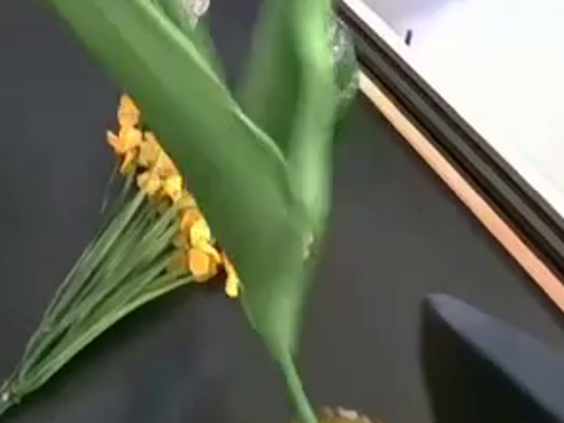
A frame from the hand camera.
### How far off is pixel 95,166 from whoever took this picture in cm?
Approx. 43.1 centimetres

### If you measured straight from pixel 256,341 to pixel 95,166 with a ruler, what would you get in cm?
Approx. 17.2 centimetres

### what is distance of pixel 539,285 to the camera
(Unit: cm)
Approx. 36.6 centimetres

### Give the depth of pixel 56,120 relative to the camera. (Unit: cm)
Approx. 45.6 centimetres

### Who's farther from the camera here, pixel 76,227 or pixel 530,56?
Pixel 530,56

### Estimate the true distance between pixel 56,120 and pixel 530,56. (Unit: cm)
Approx. 157.9 centimetres

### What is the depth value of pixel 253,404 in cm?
Approx. 33.7 centimetres

